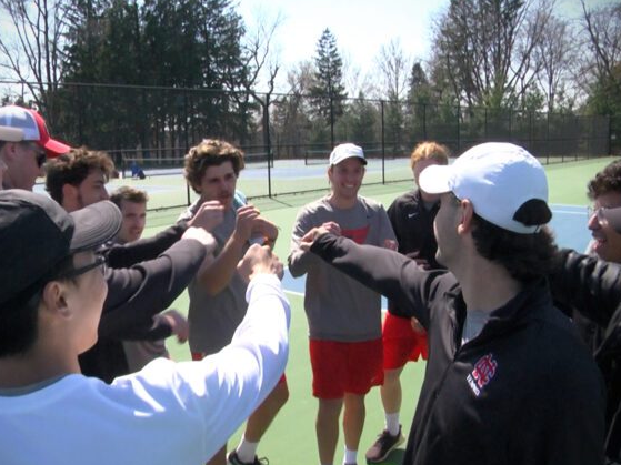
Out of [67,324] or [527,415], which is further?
[527,415]

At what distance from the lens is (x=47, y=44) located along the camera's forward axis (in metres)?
42.6

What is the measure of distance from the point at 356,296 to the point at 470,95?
60.4 m

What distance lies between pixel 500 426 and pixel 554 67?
6314 centimetres

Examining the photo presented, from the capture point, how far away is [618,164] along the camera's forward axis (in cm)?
320

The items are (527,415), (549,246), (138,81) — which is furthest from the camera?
(138,81)

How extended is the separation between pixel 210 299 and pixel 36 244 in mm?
2302

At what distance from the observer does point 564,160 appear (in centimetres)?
3821

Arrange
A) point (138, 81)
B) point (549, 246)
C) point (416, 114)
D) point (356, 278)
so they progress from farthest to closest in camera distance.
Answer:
point (138, 81)
point (416, 114)
point (356, 278)
point (549, 246)

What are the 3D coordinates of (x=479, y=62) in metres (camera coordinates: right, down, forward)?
(17.15, -17.33, 58.46)

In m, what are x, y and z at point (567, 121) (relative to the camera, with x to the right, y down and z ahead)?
(17.20, -7.47, 38.92)

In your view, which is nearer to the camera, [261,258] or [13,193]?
[13,193]

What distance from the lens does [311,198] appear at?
60.6ft

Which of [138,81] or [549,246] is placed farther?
[138,81]

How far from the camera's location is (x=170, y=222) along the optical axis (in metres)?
13.8

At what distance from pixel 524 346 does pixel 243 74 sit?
5313 centimetres

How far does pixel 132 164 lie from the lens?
28.3 metres

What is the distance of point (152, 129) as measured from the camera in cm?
2756

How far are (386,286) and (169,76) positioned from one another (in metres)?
50.1

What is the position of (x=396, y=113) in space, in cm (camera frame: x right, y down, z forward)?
(529, -739, 3537)

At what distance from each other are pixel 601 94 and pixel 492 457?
5009cm

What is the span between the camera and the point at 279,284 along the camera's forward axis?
2.07m

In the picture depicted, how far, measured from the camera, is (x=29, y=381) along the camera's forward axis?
1229 millimetres
